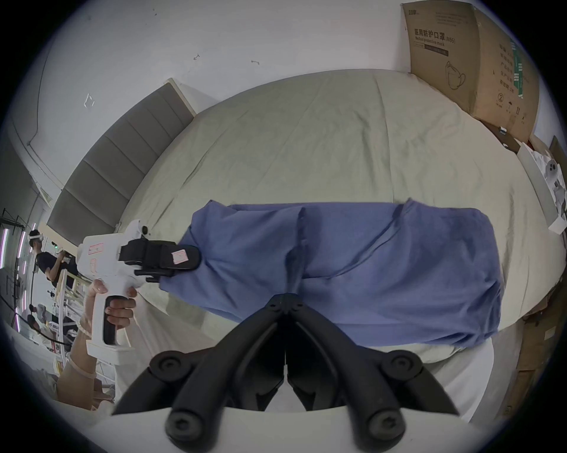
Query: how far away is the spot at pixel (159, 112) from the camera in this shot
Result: 68.0 centimetres
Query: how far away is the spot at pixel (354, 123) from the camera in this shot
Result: 31.5 centimetres
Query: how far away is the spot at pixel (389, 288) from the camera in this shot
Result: 14.6 centimetres
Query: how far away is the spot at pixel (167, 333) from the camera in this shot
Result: 21.8 centimetres
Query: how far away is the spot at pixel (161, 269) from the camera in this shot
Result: 19.0 centimetres
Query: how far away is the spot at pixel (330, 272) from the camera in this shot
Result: 17.9 centimetres
